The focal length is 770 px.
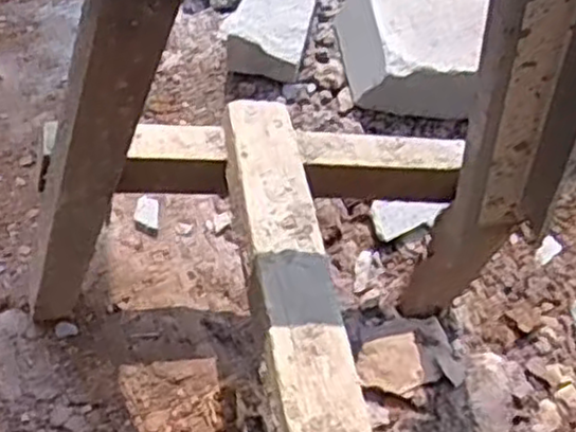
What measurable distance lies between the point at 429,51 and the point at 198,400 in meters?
0.536

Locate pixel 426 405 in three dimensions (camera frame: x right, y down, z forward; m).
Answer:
(0.157, 0.220, 0.927)

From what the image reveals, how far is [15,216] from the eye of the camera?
933 millimetres

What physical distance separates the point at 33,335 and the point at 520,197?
522 mm

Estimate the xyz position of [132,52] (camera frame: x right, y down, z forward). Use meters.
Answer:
(-0.102, -0.108, 0.497)

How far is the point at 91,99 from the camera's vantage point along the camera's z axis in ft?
1.742

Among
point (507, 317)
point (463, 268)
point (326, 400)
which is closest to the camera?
point (326, 400)

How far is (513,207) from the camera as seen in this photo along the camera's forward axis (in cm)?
76.0

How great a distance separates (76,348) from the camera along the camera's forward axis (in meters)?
0.840

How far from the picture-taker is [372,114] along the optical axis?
108.5cm

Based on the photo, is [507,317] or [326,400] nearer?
[326,400]

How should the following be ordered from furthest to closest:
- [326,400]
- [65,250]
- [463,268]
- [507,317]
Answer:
[507,317], [463,268], [65,250], [326,400]

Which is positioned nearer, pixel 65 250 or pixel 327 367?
pixel 327 367

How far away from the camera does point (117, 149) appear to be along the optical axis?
0.590 m

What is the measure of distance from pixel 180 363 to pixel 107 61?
1.516 feet

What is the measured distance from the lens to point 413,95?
3.471 feet

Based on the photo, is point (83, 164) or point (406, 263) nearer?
point (83, 164)

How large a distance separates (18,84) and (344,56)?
0.472 metres

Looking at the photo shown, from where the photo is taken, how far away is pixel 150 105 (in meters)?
1.082

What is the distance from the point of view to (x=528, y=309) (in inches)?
39.75

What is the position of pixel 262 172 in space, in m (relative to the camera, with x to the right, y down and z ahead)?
(-0.024, -0.040, 0.700)

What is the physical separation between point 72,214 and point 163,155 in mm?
112

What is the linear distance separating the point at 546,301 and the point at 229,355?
0.413 metres
